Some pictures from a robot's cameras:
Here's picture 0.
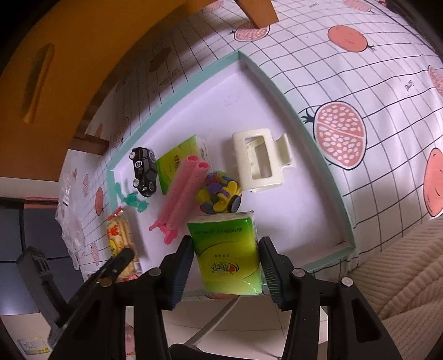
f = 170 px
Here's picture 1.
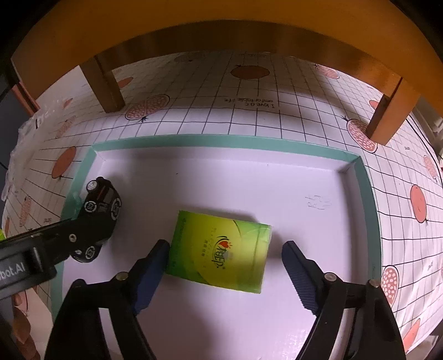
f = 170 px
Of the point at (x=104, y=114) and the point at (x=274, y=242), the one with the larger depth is the point at (x=104, y=114).
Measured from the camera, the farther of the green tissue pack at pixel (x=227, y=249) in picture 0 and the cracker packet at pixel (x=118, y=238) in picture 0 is the cracker packet.
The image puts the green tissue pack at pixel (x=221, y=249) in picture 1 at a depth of 0.110 m.
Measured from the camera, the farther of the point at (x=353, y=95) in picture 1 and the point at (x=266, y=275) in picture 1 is the point at (x=353, y=95) in picture 1.
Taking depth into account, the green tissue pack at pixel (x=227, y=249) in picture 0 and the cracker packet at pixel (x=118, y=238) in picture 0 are 0.175 m apart.
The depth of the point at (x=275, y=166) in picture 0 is 0.135 m.
